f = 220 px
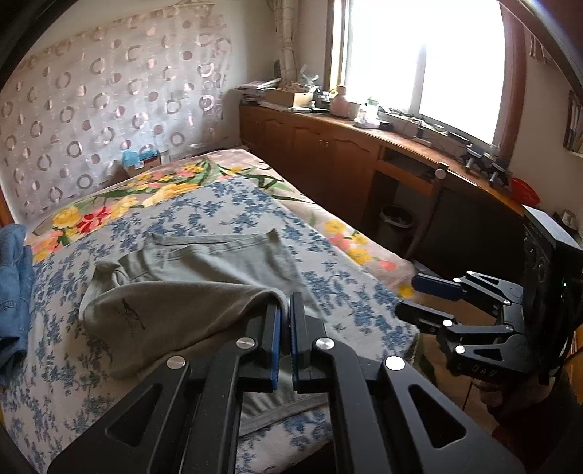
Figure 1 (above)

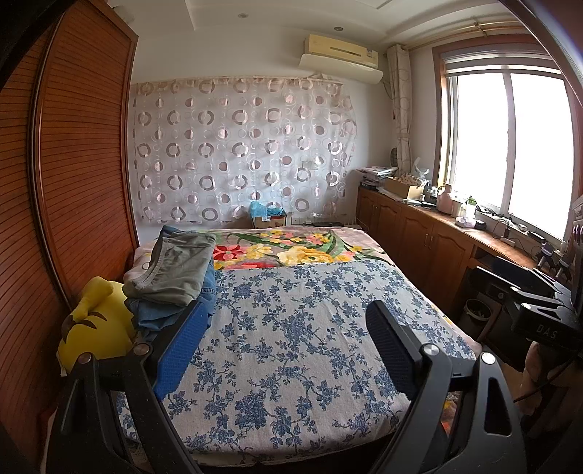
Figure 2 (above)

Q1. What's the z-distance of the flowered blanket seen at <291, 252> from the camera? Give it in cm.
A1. 127.7

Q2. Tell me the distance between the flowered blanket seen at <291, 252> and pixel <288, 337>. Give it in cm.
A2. 89.0

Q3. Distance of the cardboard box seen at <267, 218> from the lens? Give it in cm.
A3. 205.9

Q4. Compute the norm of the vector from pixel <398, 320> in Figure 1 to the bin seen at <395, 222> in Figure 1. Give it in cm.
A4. 133.6

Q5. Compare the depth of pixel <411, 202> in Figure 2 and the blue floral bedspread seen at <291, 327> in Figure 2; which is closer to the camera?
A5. blue floral bedspread seen at <291, 327> in Figure 2

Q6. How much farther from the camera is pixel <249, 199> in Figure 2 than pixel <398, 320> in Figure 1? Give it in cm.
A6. 190.7

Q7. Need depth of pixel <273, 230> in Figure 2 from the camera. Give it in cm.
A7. 155.8

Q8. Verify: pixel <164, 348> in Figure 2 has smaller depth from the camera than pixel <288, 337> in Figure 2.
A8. yes

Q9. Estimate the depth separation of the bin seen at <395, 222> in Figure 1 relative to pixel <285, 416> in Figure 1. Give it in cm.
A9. 124.3

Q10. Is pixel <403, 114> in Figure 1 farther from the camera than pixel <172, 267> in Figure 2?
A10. yes

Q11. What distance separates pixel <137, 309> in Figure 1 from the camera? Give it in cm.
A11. 19.6

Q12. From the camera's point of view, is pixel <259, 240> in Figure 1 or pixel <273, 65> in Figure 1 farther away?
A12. pixel <273, 65> in Figure 1

